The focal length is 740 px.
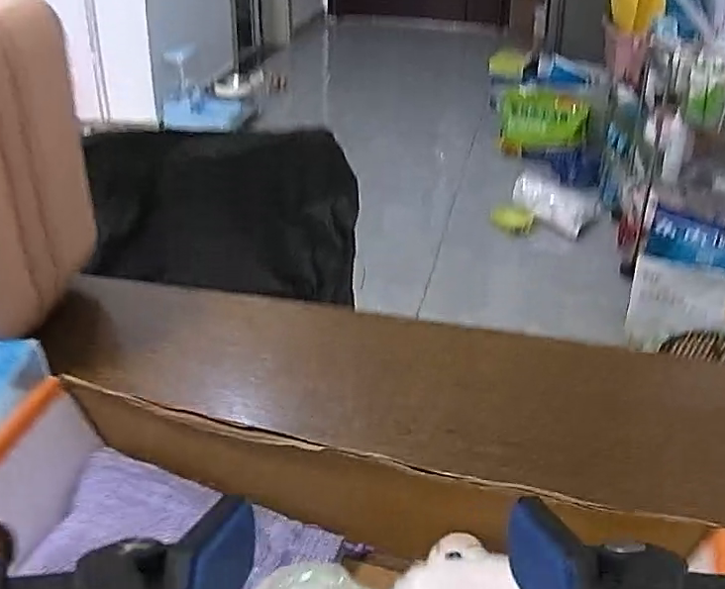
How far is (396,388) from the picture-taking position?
0.45 m

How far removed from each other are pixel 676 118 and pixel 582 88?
86.0 centimetres

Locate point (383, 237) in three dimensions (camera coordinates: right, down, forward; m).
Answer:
(0.063, -0.172, 2.214)

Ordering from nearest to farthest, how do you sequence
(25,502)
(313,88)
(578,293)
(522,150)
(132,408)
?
(25,502) < (132,408) < (578,293) < (522,150) < (313,88)

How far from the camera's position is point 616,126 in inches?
89.77

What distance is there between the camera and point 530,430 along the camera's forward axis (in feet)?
1.38

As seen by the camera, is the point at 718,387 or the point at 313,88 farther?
the point at 313,88

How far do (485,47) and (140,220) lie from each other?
3.25m

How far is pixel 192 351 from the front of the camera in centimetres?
48.2

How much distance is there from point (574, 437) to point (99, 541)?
268mm

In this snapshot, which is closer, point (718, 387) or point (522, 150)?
point (718, 387)

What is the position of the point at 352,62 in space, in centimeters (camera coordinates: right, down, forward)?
(-5.9, -120.7, 371.6)

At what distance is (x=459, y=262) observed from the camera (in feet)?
6.84

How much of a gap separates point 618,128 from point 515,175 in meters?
0.43

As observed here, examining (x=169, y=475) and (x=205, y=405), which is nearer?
(x=169, y=475)

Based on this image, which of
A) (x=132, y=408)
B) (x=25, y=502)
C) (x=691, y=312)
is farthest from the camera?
(x=691, y=312)

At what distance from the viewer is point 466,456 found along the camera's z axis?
1.325 feet

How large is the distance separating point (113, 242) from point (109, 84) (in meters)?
1.81

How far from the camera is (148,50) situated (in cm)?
260.2

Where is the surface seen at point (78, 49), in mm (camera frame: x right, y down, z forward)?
(-1106, -963, 2623)

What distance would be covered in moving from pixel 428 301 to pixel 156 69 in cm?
153.6

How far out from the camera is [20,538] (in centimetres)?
31.2

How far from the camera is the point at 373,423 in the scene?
1.400ft
